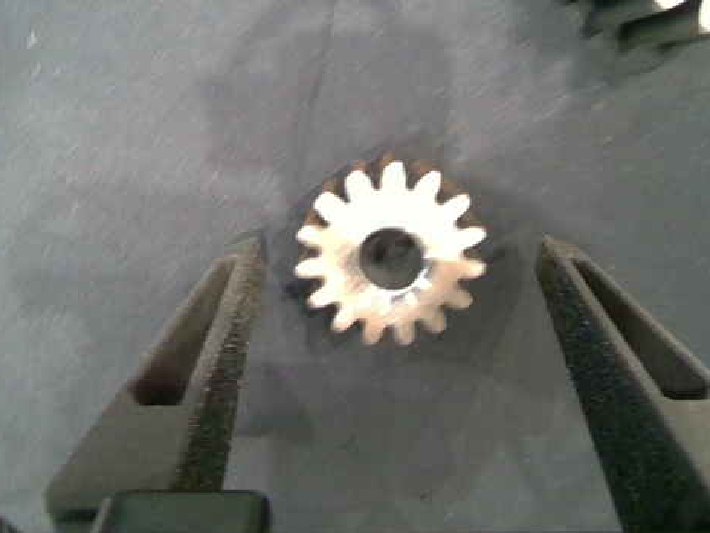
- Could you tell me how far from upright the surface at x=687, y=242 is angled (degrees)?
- Approximately 90 deg
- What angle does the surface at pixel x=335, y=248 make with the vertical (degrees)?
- Approximately 86 deg
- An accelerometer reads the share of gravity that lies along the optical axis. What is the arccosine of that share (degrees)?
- Approximately 18 deg
